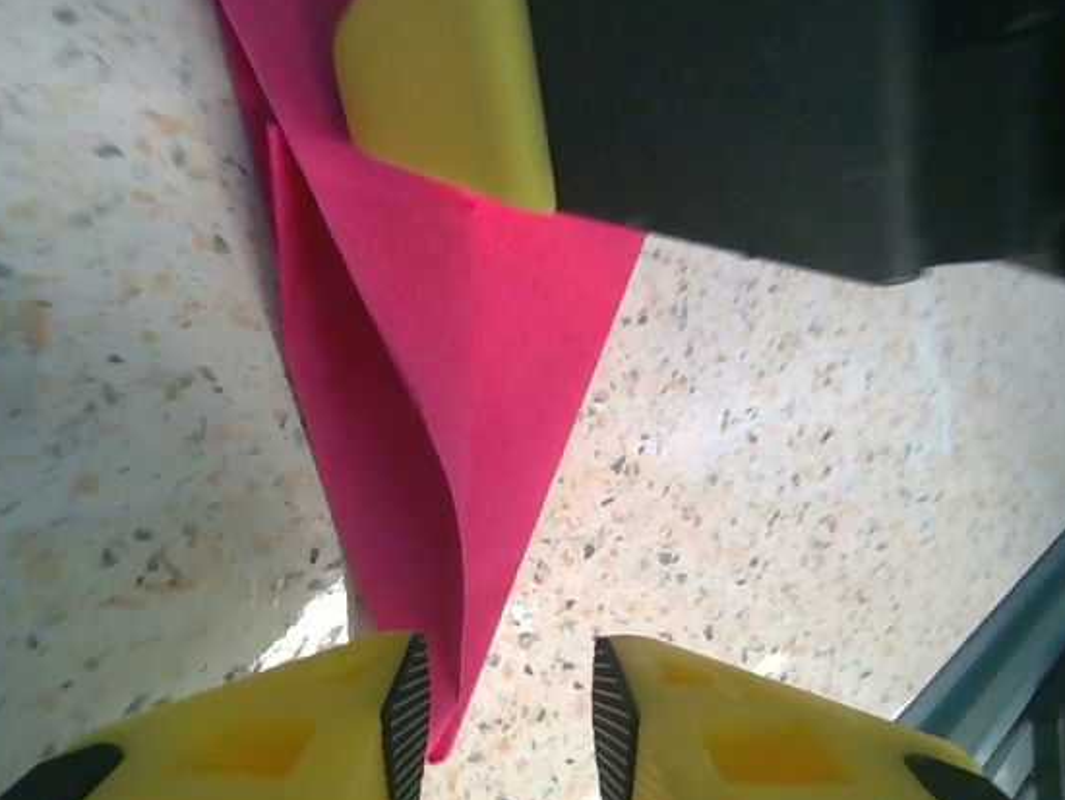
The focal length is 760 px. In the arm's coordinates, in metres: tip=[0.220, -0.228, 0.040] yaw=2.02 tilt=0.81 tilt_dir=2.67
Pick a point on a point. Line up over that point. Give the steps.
Point: pixel (463, 355)
Where the gripper would land: (384, 609)
Error right in the picture ≈ 0.015 m
Error up in the picture ≈ 0.040 m
Picture right, in the arm's axes = (cos(yaw), sin(yaw)) = (cos(2.02), sin(2.02)) = (-0.434, 0.901)
Picture up, in the arm's axes = (-sin(yaw), cos(yaw)) = (-0.901, -0.434)
Move = error right × picture right + error up × picture up = 0.015 × (-0.434, 0.901) + 0.040 × (-0.901, -0.434) = (-0.043, -0.004) m
New position = tip + move = (0.220, -0.228) + (-0.043, -0.004) = (0.177, -0.232) m
Length of the move = √((-0.043)² + (-0.004)²) = 0.043 m
Lined up before moving (within 0.02 m)? 0.043 ≥ 0.02, so no
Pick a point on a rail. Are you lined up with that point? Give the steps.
Rail: pixel (1044, 626)
Where the gripper would land: (384, 609)
Error right in the picture ≈ 0.318 m
Error up in the picture ≈ -0.069 m
Picture right, in the arm's axes = (cos(yaw), sin(yaw)) = (cos(2.02), sin(2.02)) = (-0.434, 0.901)
Picture up, in the arm's axes = (-sin(yaw), cos(yaw)) = (-0.901, -0.434)
Move = error right × picture right + error up × picture up = 0.318 × (-0.434, 0.901) + (-0.069) × (-0.901, -0.434) = (-0.076, 0.316) m
New position = tip + move = (0.220, -0.228) + (-0.076, 0.316) = (0.144, 0.088) m
Length of the move = √((-0.076)² + 0.316²) = 0.325 m
Lined up (within 0.02 m)? 0.325 ≥ 0.02, so no
